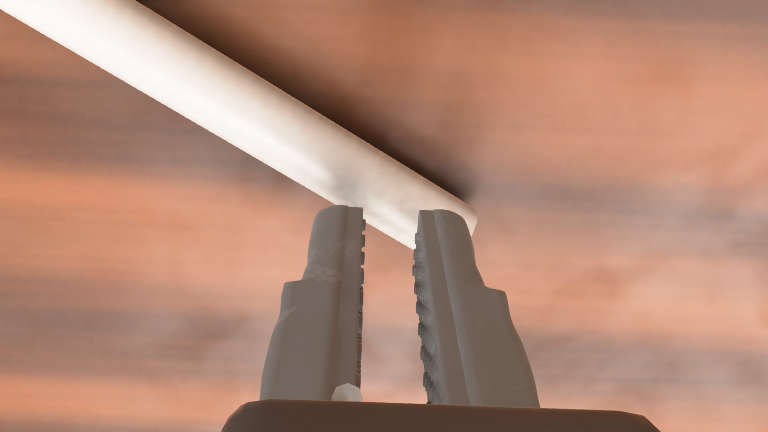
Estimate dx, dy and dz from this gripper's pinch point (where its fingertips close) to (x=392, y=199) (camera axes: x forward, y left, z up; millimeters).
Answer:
(8, -1, 10)

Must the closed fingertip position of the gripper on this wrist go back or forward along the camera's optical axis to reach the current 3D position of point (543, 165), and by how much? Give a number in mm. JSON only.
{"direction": "forward", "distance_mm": 23}

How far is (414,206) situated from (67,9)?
0.09 meters

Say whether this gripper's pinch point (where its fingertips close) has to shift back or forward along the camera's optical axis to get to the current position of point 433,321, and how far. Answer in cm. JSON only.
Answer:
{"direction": "back", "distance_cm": 4.6}

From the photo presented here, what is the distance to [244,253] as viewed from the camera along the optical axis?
0.20 meters

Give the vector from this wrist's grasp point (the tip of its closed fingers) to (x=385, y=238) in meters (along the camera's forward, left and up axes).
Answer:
(0.031, 0.001, -0.001)

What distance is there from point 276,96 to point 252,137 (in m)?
0.01

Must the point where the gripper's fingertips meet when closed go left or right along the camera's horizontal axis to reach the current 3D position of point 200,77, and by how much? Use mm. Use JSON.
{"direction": "left", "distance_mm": 44}

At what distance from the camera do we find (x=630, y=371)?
0.22 m

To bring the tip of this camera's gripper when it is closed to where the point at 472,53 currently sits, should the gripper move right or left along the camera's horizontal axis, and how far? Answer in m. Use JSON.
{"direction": "right", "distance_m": 0.021}

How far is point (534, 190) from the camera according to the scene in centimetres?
19.4

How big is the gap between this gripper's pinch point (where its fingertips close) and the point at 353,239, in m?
0.02

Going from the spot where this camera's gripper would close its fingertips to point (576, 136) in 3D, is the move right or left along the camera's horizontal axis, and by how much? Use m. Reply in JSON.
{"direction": "right", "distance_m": 0.050}

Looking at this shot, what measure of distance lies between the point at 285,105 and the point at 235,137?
1.4 cm

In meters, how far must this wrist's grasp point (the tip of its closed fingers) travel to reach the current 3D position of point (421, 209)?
0.01

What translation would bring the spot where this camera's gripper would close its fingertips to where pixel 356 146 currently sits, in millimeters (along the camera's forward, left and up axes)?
(7, 8, 23)

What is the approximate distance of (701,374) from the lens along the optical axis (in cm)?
22.0

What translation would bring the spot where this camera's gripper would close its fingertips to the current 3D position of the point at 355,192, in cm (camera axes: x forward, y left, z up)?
(0.6, 0.8, 1.1)

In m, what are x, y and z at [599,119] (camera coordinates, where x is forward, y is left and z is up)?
(0.186, -0.057, 0.026)

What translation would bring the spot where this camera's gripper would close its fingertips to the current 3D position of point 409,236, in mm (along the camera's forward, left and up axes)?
(12, -5, 0)
